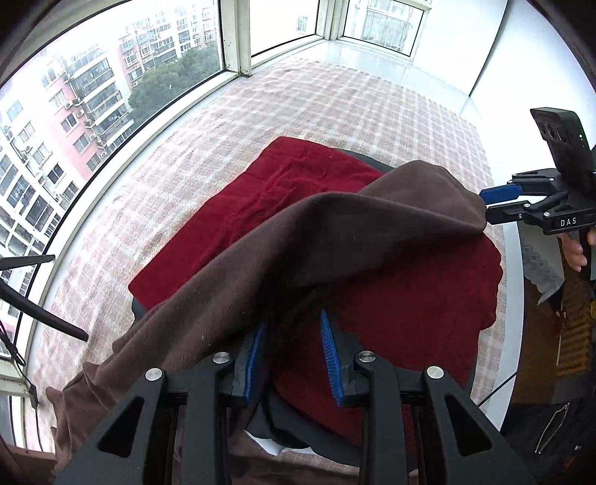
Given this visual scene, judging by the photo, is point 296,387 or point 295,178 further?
point 295,178

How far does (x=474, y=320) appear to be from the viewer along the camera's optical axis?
0.130 m

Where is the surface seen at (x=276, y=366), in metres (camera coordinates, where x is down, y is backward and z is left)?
(0.068, -0.124, 0.010)

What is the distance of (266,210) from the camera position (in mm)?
168

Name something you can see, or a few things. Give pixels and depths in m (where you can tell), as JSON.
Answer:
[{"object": "white ledge", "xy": [514, 298]}, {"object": "folded red garment", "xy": [283, 186], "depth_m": 0.181}, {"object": "brown garment", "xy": [335, 231]}]

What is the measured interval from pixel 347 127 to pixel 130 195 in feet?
1.138

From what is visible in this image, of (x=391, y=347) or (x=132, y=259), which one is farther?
(x=132, y=259)

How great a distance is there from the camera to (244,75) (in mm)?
395

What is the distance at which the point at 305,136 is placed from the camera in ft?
1.023

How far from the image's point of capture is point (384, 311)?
13.7 centimetres

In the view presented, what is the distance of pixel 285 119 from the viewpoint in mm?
329

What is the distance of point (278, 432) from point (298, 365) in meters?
0.044

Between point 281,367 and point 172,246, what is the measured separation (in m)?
0.114

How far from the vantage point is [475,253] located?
5.99 inches

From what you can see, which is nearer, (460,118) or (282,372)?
(282,372)

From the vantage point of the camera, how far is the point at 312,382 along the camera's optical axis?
11.9cm

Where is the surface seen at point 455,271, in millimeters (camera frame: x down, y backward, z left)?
(16, -147, -127)

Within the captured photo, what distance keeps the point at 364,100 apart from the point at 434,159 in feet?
0.617
